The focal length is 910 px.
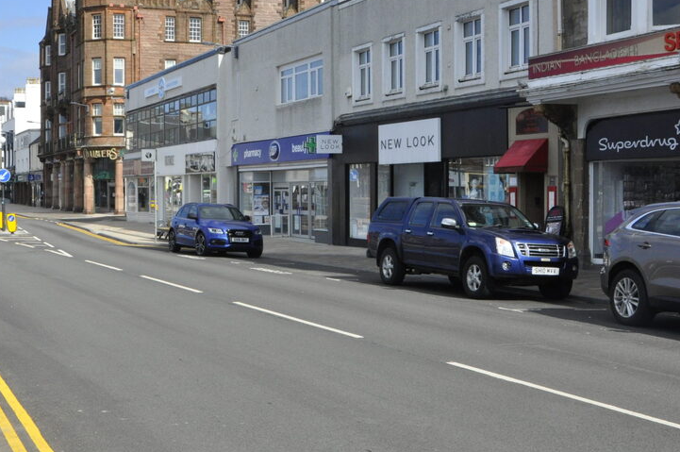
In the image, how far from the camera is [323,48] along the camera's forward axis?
1238 inches

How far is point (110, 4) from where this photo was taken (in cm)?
6395

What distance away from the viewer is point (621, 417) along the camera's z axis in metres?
7.28

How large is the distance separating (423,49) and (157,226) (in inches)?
573

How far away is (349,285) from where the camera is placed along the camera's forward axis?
735 inches

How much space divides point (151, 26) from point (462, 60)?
146 ft

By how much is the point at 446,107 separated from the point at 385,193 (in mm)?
4468

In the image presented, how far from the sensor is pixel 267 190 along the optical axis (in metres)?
36.6

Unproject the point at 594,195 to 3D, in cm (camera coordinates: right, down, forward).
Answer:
(569, -69, 2096)

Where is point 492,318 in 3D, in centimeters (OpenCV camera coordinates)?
(220, 134, 1353)

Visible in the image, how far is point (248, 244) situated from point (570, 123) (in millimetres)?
10566

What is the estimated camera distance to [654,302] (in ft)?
40.0

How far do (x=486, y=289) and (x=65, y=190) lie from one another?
6650 centimetres

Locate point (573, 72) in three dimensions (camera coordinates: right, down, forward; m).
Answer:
(4.98, -3.30, 19.81)

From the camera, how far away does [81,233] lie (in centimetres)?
4158

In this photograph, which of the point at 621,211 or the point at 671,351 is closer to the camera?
the point at 671,351

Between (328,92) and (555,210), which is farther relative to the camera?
(328,92)

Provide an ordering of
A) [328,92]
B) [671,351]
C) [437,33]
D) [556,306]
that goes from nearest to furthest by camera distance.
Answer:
[671,351]
[556,306]
[437,33]
[328,92]

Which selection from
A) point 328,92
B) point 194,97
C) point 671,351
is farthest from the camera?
point 194,97

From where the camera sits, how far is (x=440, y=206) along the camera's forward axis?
17.5m

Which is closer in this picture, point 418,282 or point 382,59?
point 418,282

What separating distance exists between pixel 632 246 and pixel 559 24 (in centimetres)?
988

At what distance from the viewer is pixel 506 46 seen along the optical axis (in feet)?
75.9
